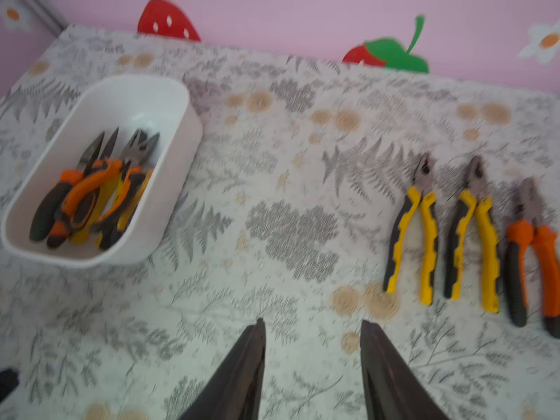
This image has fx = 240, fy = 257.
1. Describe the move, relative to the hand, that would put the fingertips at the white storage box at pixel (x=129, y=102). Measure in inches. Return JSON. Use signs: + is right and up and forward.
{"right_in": -11, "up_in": 2, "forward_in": 13}
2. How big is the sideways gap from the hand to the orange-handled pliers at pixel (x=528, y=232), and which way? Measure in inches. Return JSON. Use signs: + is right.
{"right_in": 10}
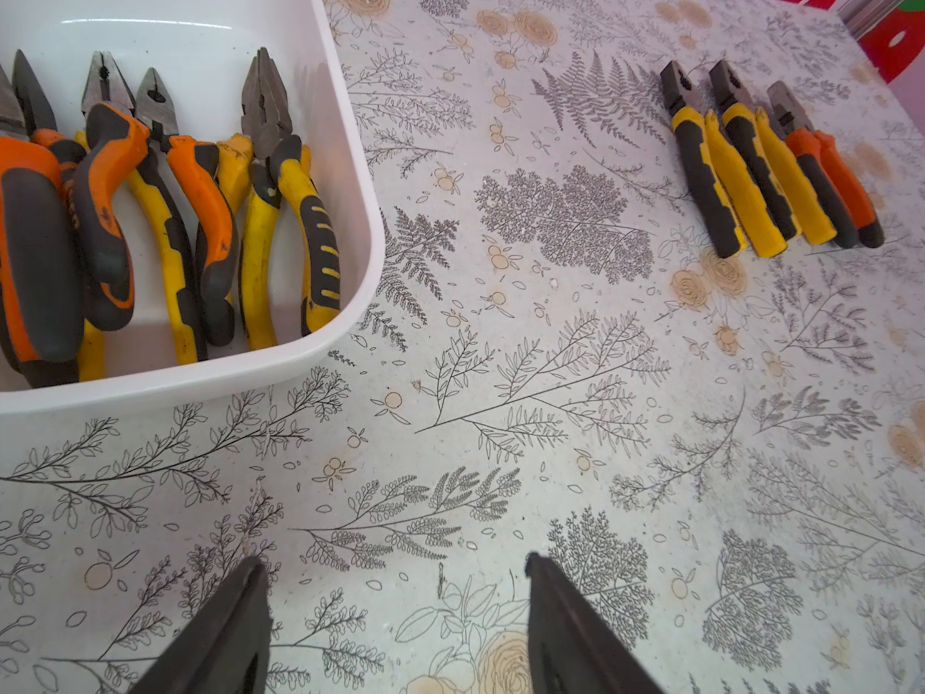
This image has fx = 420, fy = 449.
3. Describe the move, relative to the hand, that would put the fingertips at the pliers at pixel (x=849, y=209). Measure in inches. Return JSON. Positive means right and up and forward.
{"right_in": 14, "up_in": 1, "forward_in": 11}
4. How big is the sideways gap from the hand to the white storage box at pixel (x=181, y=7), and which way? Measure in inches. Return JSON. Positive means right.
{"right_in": -5}
